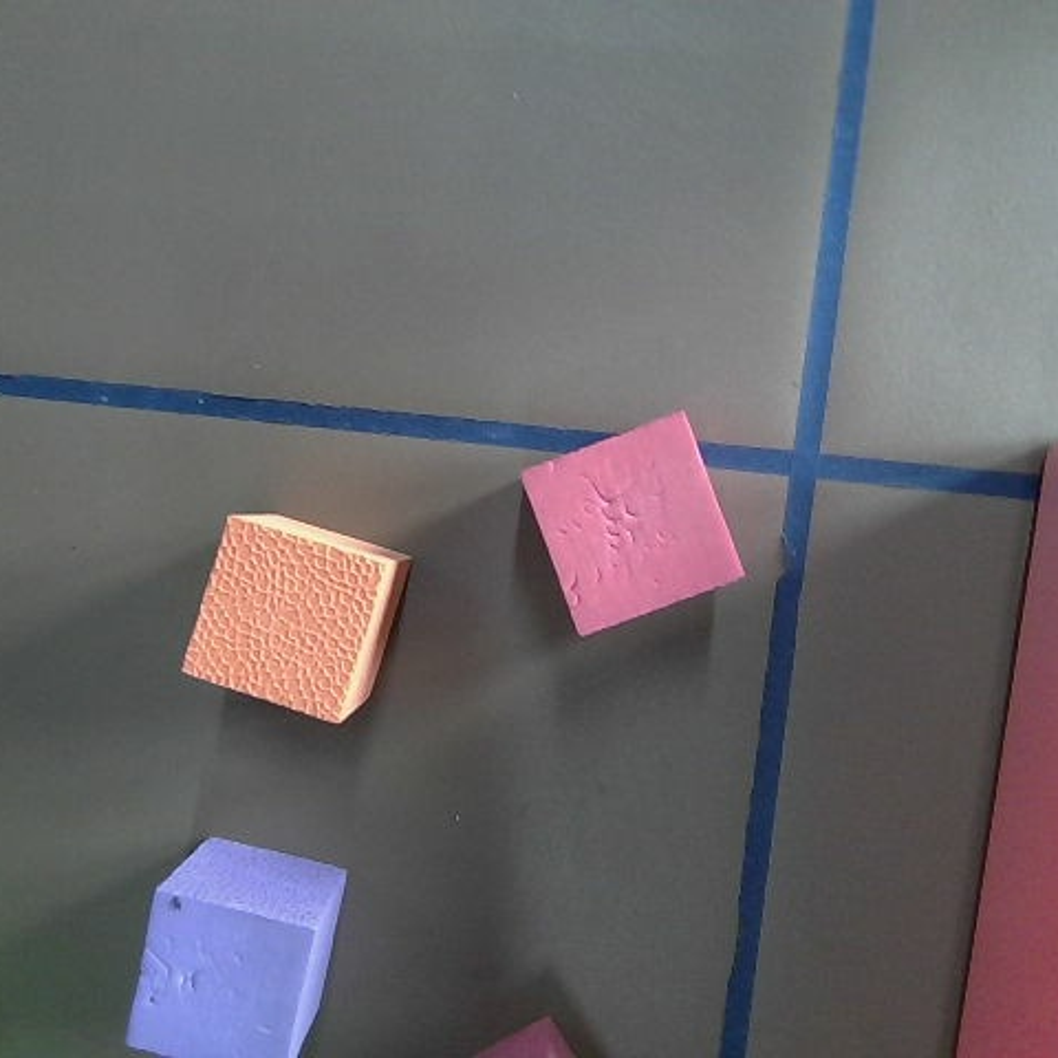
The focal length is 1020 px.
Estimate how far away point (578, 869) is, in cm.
40.8
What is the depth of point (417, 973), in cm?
41.6
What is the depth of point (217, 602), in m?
0.360
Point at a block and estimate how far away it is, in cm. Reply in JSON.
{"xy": [631, 523], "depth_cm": 34.8}
